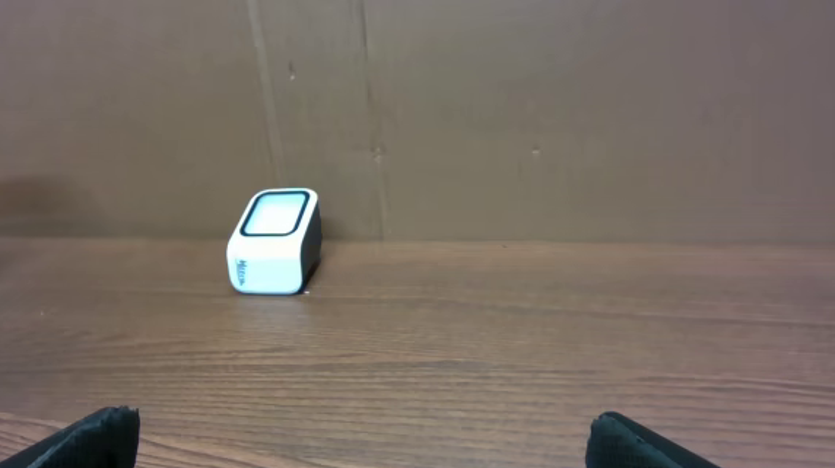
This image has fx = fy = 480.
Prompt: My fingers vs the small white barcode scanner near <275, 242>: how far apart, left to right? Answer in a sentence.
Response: Seen from the wrist camera, the small white barcode scanner near <275, 242> is offset from the fingertips by 3.9 in left.

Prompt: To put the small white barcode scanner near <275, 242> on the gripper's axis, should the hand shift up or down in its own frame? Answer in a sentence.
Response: To aim directly at the small white barcode scanner near <275, 242>, the end effector must shift, in its own frame, down.

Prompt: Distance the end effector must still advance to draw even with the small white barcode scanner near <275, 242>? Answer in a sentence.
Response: For the fingertips to be even with the small white barcode scanner near <275, 242>, the arm must advance 16.1 in.

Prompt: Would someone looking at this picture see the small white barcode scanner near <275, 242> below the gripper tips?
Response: No.

